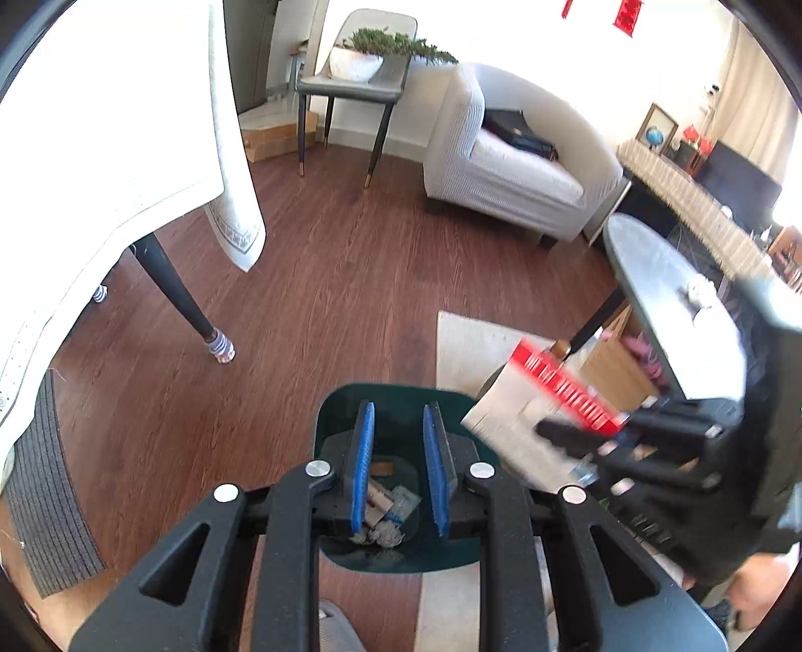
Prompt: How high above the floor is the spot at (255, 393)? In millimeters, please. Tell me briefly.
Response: The spot at (255, 393) is 0 millimeters above the floor.

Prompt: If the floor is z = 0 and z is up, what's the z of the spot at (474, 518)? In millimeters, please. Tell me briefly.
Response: Relative to the floor, the height of the spot at (474, 518) is 545 millimeters.

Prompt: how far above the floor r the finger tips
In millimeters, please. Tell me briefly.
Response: The tool tip's height over the floor is 493 millimeters.

